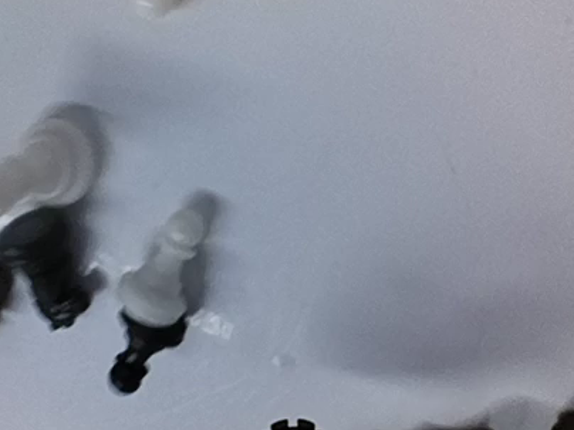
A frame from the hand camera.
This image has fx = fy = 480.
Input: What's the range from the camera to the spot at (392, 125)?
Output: Around 9.1 cm.
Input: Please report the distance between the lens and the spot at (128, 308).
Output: 9.6 cm.
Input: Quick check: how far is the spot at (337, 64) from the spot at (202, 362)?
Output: ~7.7 cm
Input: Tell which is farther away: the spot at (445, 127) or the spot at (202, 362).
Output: The spot at (202, 362) is further away.
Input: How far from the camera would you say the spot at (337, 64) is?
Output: About 8.8 cm.
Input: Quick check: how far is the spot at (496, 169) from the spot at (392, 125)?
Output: Around 2.3 cm, point to point.
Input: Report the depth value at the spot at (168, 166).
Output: The camera is 9.9 cm from the spot at (168, 166).
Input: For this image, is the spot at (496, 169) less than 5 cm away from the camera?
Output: no
